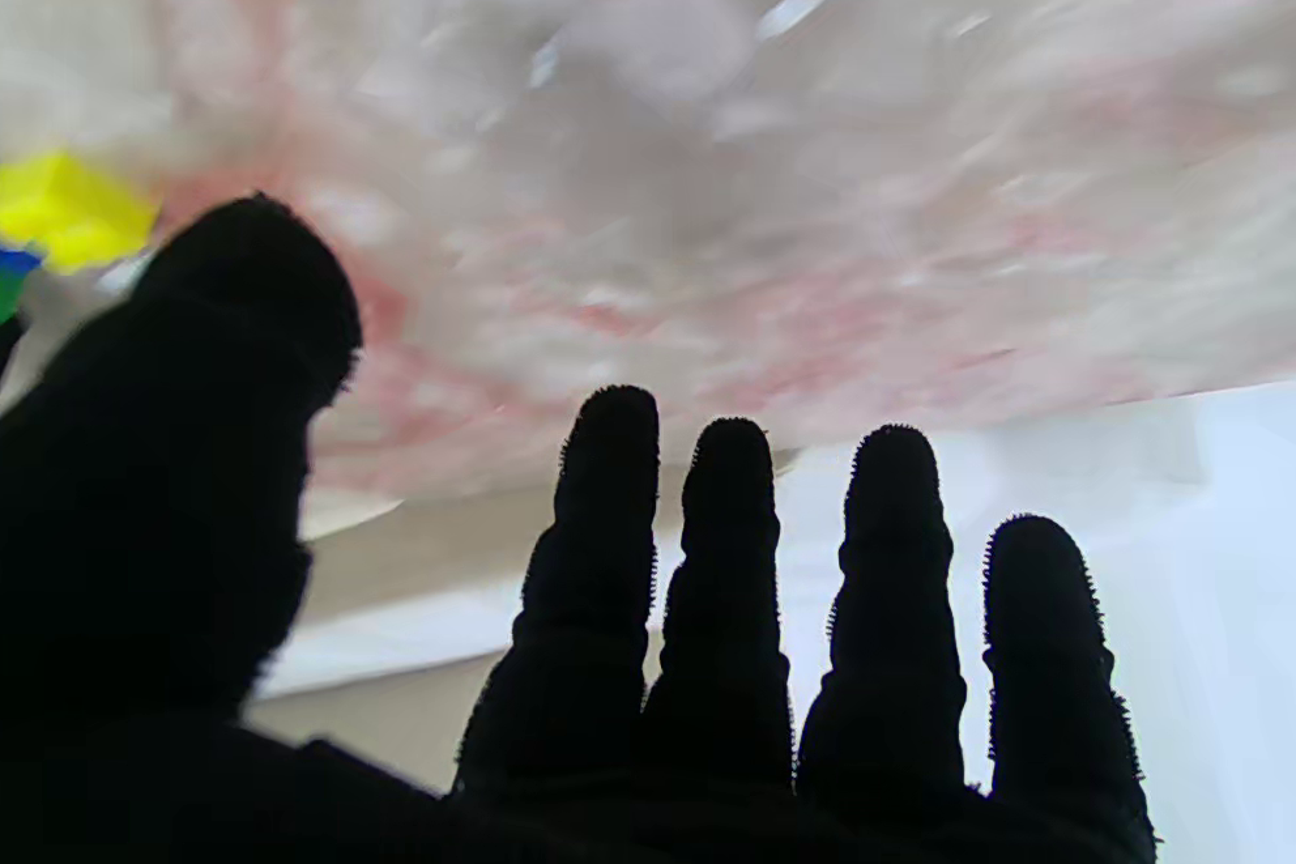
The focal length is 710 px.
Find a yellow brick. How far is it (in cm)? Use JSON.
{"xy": [59, 212], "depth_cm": 22.9}
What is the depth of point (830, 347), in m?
0.388
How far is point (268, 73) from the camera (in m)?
0.202
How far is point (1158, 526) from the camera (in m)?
0.452
